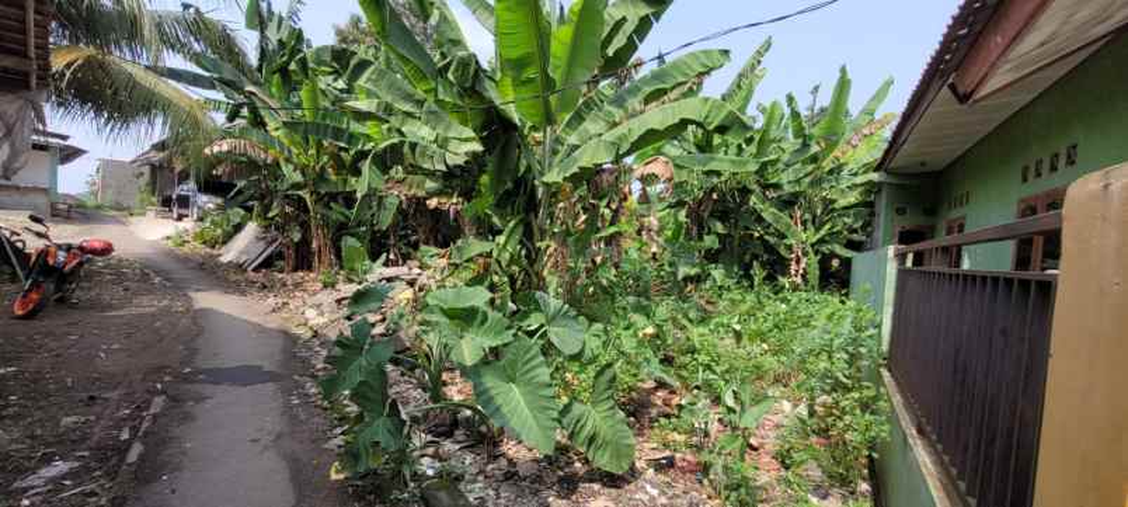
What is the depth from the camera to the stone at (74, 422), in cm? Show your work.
Edge pixels: (61, 418), (93, 418)
Real span parallel to the image plane: about 22.8 cm
Apparent span = 93 - 61 = 32 px
Focal length: about 560 px
Depth = focal length * real span / apparent span = 560 * 22.8 / 32 = 399.0 cm
